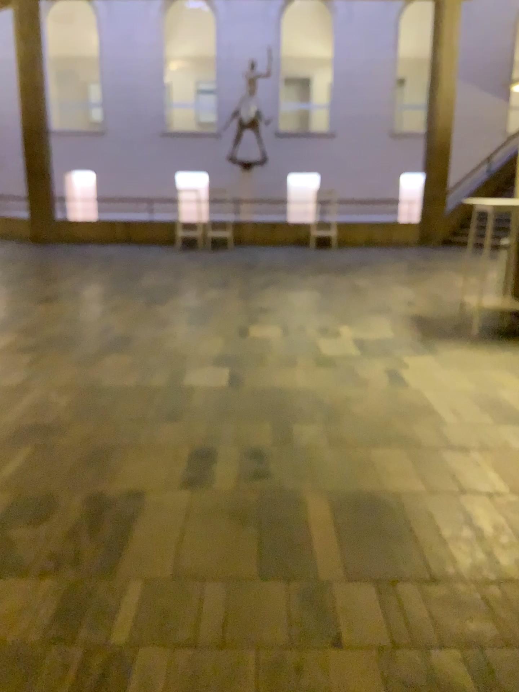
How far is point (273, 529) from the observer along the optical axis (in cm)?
235

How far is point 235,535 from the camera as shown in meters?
2.31

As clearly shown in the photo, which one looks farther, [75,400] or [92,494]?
[75,400]

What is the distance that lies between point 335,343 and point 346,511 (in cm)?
257

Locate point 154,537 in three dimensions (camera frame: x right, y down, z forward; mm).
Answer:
(-407, 778, 2291)

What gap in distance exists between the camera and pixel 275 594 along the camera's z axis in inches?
78.1

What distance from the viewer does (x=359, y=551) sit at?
2.22 m

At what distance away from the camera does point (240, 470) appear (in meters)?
2.84

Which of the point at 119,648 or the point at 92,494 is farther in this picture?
the point at 92,494

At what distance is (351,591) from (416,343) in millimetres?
3266

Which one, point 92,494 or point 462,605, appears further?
point 92,494

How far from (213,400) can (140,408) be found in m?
0.46

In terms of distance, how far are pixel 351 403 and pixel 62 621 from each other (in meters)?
2.26

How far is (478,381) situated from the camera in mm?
4109

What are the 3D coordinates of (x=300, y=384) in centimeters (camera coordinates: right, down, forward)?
(29, 31, 403)

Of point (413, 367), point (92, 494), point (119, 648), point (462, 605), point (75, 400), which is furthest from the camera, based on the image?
point (413, 367)

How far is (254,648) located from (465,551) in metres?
0.93

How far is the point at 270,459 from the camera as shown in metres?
2.95

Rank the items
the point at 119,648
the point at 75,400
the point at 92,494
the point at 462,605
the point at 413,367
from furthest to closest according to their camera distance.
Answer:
the point at 413,367
the point at 75,400
the point at 92,494
the point at 462,605
the point at 119,648

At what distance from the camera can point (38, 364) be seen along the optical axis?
172 inches

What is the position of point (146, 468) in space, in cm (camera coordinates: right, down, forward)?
(-55, 63, 285)

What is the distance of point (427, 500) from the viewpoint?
2580 mm

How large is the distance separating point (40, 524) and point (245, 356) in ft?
8.01
